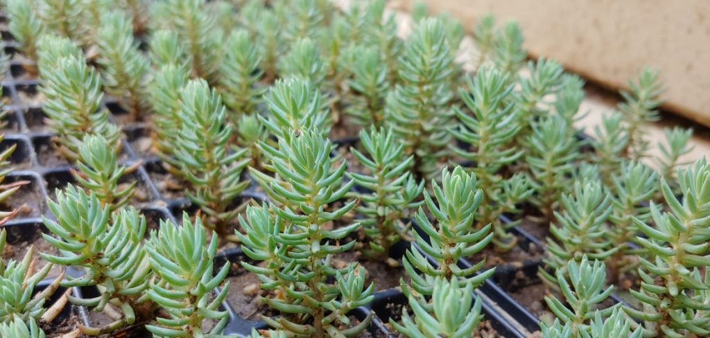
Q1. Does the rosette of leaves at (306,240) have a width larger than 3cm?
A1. Yep

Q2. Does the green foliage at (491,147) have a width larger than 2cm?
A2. Yep

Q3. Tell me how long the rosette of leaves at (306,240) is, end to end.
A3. 8.3cm

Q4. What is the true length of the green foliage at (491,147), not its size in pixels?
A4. 8.7cm

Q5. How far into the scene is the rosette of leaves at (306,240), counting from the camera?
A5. 39.2cm

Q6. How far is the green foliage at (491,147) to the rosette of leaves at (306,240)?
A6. 11.7cm

